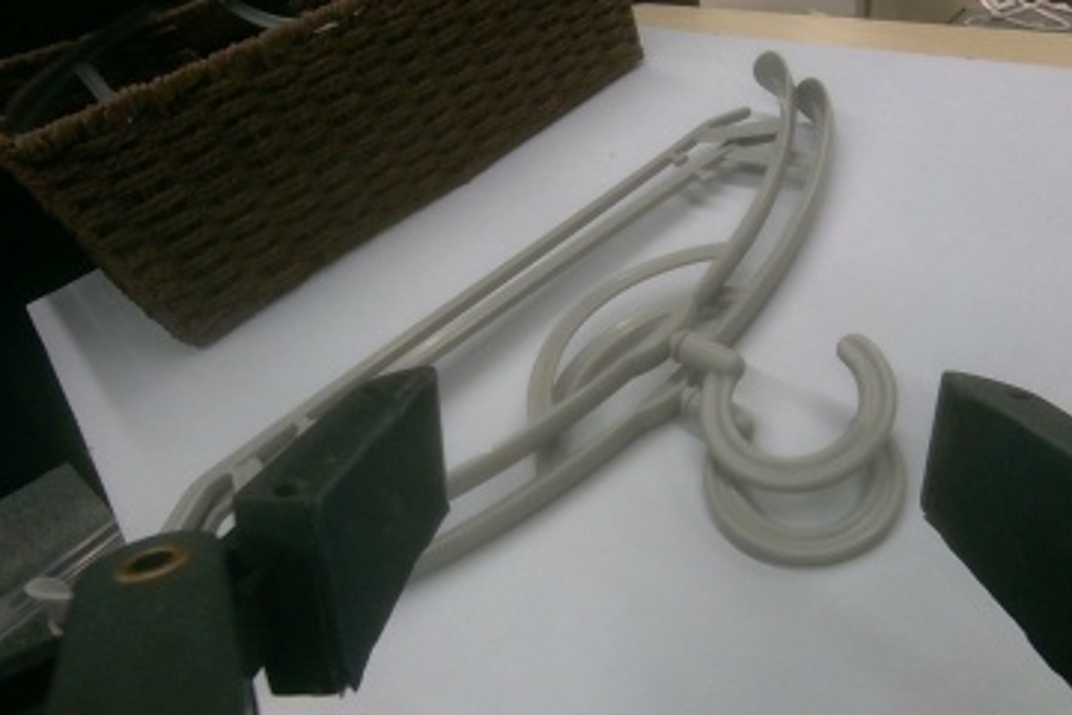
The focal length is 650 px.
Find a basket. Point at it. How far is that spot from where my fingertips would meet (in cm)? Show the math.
Where the fingertips would meet: at (675, 407), depth ~ 11.2 cm
Basket: at (281, 135), depth ~ 33.8 cm
Forward = object depth - fingertip depth = 33.8 - 11.2 = 22.6 cm
Right of the fingertips ~ -18.9 cm
Down from the fingertips ~ -12.6 cm
Distance = sqrt(forward**2 + right**2 + down**2) = sqrt(22.6**2 + (-18.9)**2 + (-12.6)**2) = 32.0 cm
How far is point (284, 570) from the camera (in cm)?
6.7
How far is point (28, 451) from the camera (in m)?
0.983
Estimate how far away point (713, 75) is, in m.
0.450
